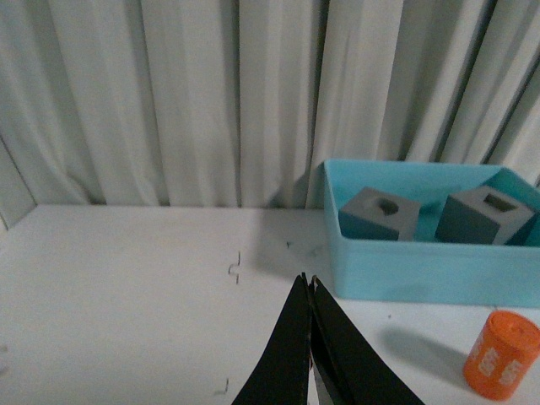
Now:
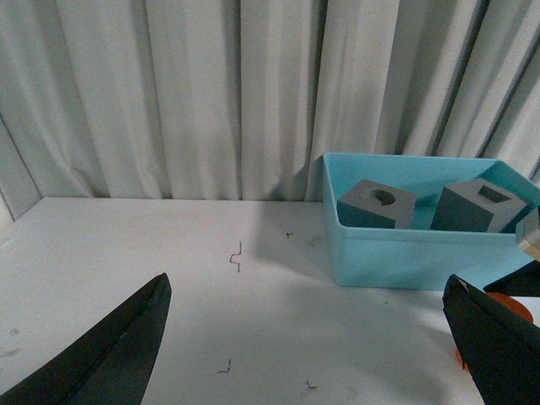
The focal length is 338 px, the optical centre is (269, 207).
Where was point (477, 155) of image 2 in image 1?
[483, 161]
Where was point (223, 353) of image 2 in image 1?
[220, 372]
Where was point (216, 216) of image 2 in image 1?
[214, 224]
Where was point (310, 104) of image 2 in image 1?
[311, 109]
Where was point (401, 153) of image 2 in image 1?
[404, 158]
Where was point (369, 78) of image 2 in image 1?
[371, 84]
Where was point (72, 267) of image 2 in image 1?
[66, 279]
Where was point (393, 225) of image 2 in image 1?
[396, 237]
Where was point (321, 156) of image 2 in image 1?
[322, 163]
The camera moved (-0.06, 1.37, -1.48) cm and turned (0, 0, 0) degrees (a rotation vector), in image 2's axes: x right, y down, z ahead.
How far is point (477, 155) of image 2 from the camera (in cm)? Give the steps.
In image 1: (483, 161)
Lens distortion: small
Corrected for the turn = (483, 161) rotated by (0, 0, 0) degrees = (483, 161)
Shift in x = 483 - 477 = 6 px, too small to triangulate
Depth: about 60.9 cm
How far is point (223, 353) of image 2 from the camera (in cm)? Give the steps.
In image 1: (220, 372)
Lens distortion: small
Corrected for the turn = (220, 372) rotated by (0, 0, 0) degrees = (220, 372)
Shift in y = 372 - 353 = 19 px
Pixels from centre = 372 - 207 = 165 px
Depth = (focal length * move down - pixels from centre * move ahead) / shift = (338 * 1.37 - 165 * (-1.48)) / 19 = (463.06 - (-244.2)) / 19 = 707.26 / 19 = 37.2 cm
